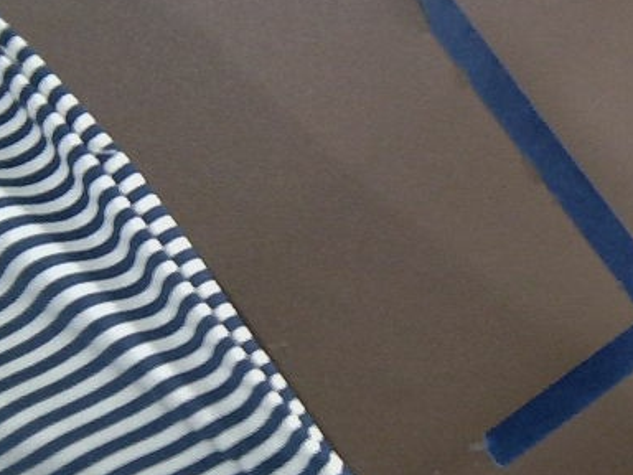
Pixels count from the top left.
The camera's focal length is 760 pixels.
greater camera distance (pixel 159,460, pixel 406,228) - pixel 406,228
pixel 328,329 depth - 207mm
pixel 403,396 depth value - 203mm
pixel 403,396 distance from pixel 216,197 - 74mm
